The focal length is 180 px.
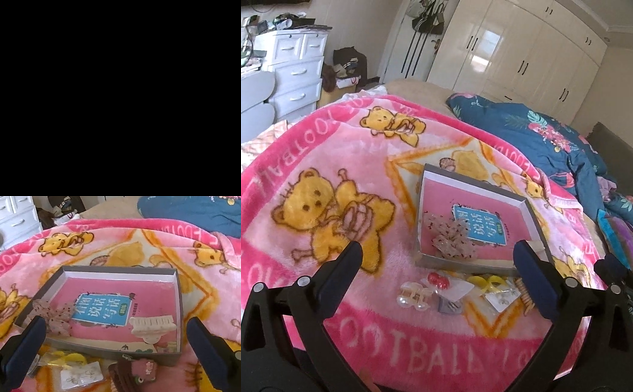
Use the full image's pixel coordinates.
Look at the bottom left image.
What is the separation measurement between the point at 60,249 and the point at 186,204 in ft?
1.65

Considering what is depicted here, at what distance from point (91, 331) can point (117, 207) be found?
3.694 feet

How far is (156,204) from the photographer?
691 mm

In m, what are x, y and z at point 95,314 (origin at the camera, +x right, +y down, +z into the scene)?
(-0.050, 0.042, 0.356)

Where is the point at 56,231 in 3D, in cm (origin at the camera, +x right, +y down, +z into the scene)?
(-29.0, -27.7, 71.4)

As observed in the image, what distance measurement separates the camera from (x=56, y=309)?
0.34m

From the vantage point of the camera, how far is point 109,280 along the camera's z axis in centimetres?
44.6

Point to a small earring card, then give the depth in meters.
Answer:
(80, 376), 0.237 meters

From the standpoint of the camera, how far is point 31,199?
1.36 meters

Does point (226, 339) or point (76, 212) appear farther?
point (76, 212)

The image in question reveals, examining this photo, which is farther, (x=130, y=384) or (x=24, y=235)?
(x=24, y=235)

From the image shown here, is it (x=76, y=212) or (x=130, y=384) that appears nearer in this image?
(x=130, y=384)

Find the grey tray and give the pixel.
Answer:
(177, 310)

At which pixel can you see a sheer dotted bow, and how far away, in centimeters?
(55, 315), 32.7 centimeters

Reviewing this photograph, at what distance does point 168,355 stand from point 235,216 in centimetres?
54.4

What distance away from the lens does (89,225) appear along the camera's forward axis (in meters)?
0.76

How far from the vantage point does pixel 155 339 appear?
294 millimetres

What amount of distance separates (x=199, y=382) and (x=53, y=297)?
36.6 cm

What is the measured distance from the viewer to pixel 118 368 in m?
0.23

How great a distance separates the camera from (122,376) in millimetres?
220
